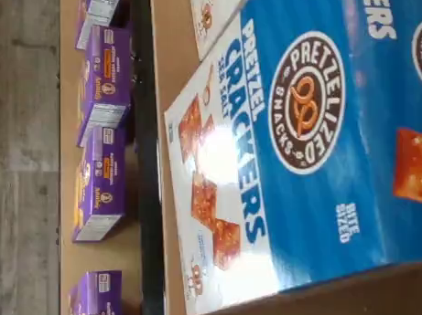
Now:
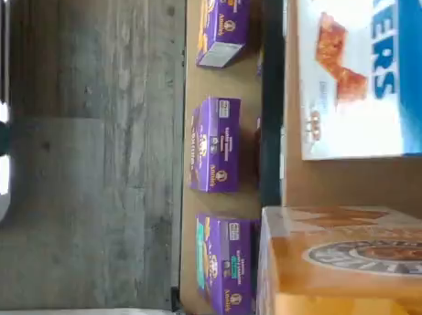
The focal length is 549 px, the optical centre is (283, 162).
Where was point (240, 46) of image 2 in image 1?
[118, 216]
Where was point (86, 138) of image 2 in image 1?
out of view
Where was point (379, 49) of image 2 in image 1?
[247, 198]
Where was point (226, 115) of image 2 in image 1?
[106, 289]
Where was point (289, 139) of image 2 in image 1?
[172, 299]
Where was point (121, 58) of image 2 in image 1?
out of view
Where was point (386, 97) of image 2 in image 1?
[258, 240]
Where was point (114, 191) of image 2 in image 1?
out of view
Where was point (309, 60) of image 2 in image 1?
[186, 216]
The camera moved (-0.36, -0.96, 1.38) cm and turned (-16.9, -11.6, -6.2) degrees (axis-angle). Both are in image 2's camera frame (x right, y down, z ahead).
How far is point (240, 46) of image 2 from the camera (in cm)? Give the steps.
Same point in image 1: (118, 216)
Lens distortion: small
Without the rotation = (118, 216) rotated by (16.9, 11.6, 6.2) degrees = (236, 41)
Disparity in y = 41 - 46 = -5 px, too small to triangulate
Estimated depth ≈ 82.4 cm
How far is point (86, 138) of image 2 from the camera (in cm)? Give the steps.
Same point in image 1: out of view, so can't triangulate
Estimated depth ≈ 100.8 cm
